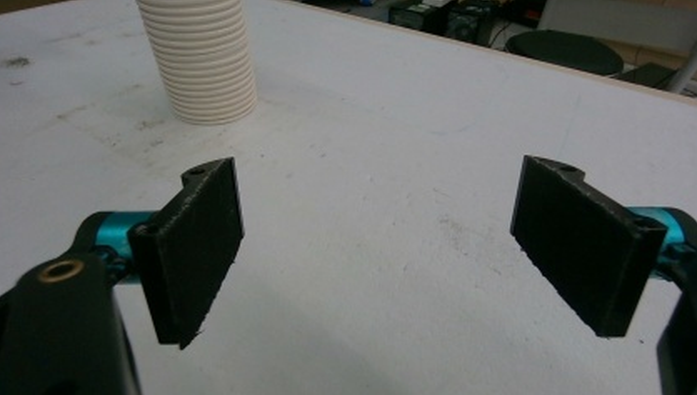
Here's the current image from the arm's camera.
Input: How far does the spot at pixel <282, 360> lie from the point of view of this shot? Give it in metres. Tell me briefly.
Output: From where the picture was taken, the spot at pixel <282, 360> is about 0.157 metres away.
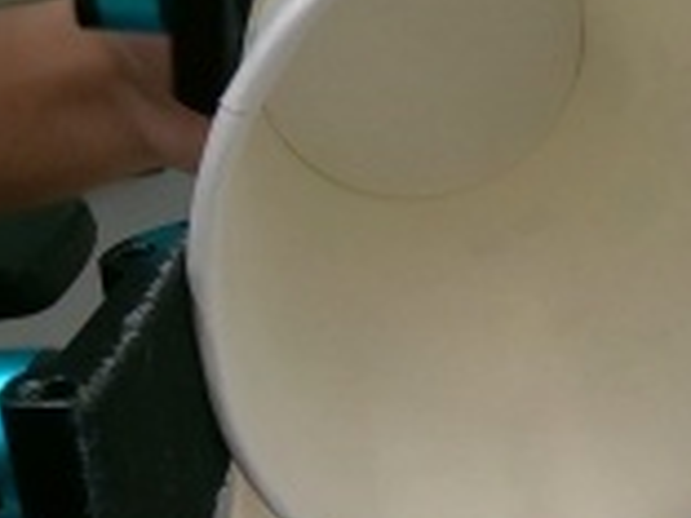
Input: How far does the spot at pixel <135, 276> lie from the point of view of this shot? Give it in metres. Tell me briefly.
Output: From where the picture was taken, the spot at pixel <135, 276> is about 0.094 metres away.
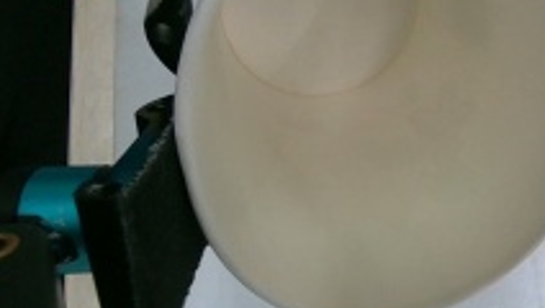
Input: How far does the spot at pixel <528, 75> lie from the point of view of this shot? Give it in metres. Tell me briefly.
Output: From where the picture was taken, the spot at pixel <528, 75> is about 0.101 metres away.
